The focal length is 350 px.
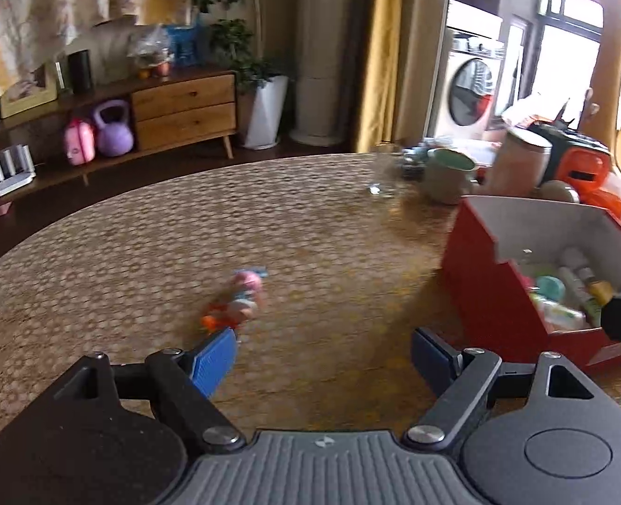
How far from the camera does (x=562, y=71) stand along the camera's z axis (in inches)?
78.42

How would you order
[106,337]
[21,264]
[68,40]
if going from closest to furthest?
1. [106,337]
2. [21,264]
3. [68,40]

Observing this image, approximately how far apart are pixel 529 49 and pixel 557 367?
10.028 ft

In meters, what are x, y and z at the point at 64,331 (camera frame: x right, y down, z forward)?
(-0.282, 0.090, 0.323)

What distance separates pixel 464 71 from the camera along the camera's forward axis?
5.685 feet

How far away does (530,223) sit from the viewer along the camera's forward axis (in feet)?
1.305

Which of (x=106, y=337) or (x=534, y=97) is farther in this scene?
(x=534, y=97)

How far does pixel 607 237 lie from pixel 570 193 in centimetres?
13.4

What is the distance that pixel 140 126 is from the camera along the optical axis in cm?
138.8

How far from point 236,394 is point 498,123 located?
2751 millimetres

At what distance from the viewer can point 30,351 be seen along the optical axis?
29.3 centimetres

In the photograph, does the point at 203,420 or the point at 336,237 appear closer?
the point at 203,420

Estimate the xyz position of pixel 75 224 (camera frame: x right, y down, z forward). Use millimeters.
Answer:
(-384, -44, 479)

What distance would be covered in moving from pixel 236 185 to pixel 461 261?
0.383 metres

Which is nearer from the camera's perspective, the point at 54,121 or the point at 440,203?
the point at 440,203

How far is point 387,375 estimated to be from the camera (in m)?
0.315

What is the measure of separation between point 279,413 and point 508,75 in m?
2.780

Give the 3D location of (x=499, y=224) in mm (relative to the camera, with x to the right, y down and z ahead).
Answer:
(237, -34, 396)

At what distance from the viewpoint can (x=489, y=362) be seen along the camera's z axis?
8.9 cm

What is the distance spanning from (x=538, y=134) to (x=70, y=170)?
1.768 meters

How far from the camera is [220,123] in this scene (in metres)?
1.599

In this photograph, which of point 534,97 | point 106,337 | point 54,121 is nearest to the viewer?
point 106,337

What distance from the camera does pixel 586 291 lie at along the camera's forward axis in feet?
1.124
